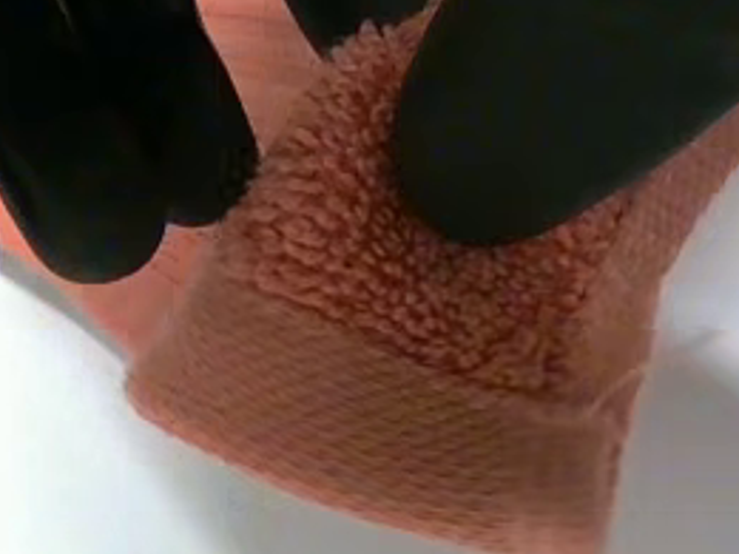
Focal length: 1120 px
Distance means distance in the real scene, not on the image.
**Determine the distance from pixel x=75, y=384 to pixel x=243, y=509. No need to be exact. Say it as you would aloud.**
sixty-one millimetres

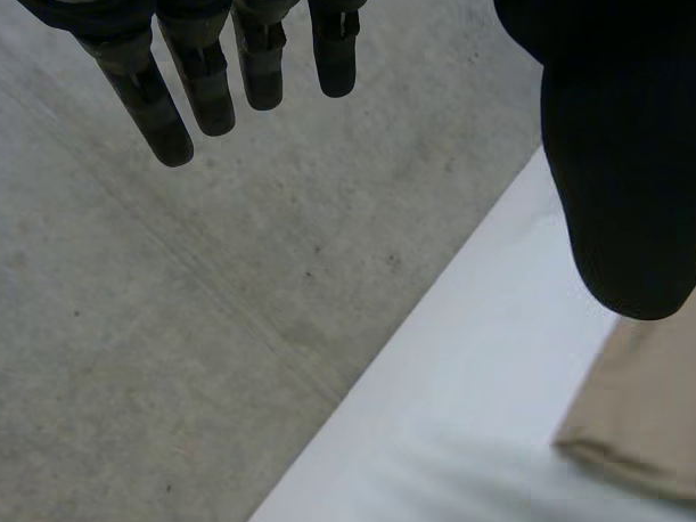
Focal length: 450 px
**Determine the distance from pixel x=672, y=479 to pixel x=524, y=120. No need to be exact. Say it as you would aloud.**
seven hundred seventy-five millimetres

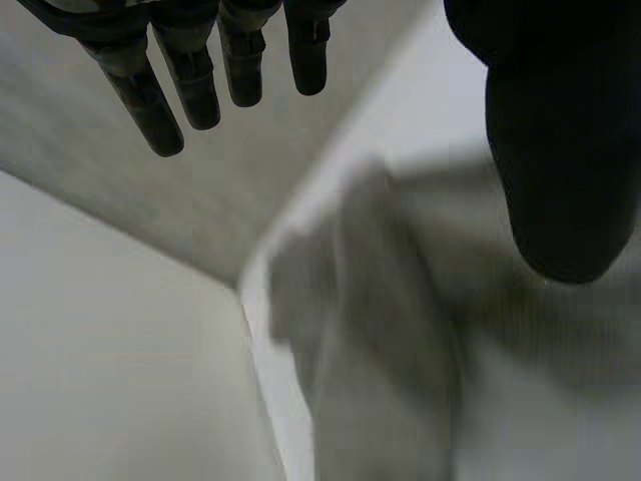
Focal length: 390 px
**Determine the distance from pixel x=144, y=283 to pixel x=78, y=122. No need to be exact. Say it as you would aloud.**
two hundred twenty-four millimetres

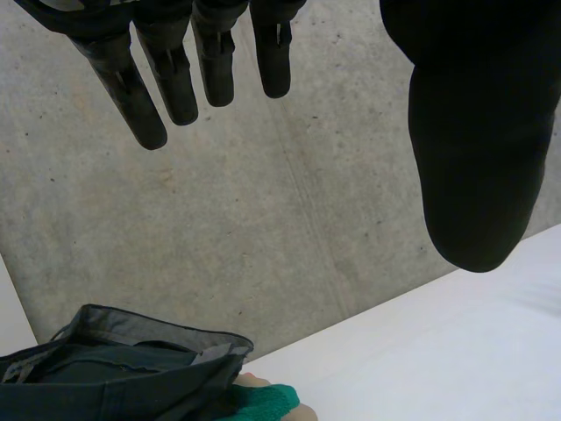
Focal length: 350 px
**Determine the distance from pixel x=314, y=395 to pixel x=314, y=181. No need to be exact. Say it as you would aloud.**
four hundred two millimetres

